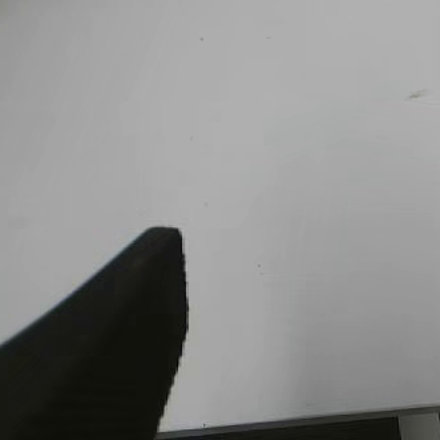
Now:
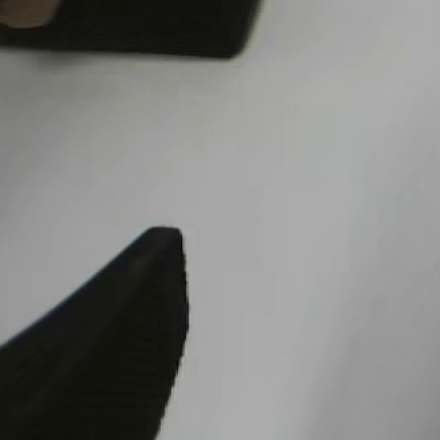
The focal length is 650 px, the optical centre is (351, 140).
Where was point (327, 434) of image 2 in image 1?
hidden
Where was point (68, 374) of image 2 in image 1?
on the gripper
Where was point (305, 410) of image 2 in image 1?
hidden
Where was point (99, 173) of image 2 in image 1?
out of view
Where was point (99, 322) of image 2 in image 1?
on the gripper
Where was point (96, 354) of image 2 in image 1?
on the gripper
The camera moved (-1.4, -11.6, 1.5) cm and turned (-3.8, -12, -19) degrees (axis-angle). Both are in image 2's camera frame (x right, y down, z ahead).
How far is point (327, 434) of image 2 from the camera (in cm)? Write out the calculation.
Match in image 1: hidden, so can't triangulate
Depth ~ 28.4 cm
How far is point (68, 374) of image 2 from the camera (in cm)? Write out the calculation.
Match in image 1: it moves with the camera, so can't triangulate
Depth ~ 7.4 cm
